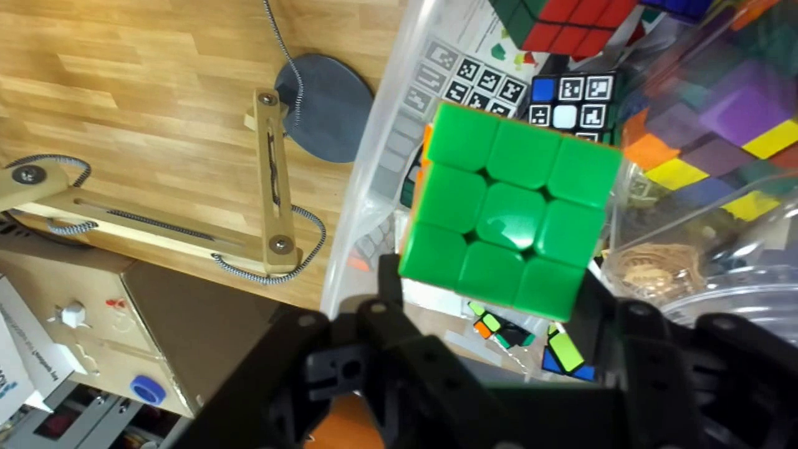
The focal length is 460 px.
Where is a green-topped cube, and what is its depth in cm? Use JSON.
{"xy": [505, 225], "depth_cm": 14.7}
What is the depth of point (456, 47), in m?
0.354
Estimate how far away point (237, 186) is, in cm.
77.5
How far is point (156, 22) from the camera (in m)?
0.611
